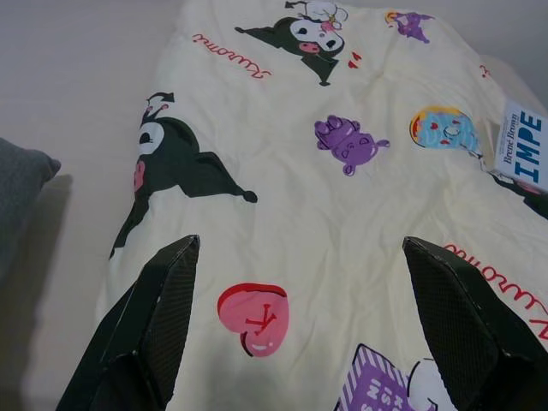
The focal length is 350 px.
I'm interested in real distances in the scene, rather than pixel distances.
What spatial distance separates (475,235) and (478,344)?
444mm

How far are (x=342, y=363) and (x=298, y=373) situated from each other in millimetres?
45

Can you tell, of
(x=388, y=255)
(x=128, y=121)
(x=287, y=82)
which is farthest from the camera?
(x=287, y=82)

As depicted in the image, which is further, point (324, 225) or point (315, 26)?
point (315, 26)

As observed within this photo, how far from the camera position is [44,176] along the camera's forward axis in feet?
1.199

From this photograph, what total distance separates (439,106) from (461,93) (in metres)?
0.075

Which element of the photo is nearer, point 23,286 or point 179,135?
point 23,286

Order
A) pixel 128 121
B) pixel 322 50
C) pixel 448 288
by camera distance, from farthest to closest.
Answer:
pixel 322 50 → pixel 128 121 → pixel 448 288

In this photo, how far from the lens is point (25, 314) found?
13.33 inches

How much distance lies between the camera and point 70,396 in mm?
60

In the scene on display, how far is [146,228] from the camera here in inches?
14.80

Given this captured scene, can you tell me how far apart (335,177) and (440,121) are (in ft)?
0.852

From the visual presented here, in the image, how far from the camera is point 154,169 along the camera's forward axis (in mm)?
419

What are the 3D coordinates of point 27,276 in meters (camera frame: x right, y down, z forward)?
(-0.255, 0.078, 0.360)

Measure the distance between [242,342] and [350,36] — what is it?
0.655 m

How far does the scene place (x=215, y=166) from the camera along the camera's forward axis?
1.467 ft

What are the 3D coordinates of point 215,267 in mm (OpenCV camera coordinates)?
(-62, 70, 368)

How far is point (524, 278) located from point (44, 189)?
589 mm

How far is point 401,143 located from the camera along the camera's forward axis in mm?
562

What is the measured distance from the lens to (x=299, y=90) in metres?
0.599

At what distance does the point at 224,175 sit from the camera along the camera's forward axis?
446 millimetres

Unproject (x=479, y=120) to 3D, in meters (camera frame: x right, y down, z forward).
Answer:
(0.378, -0.149, 0.643)
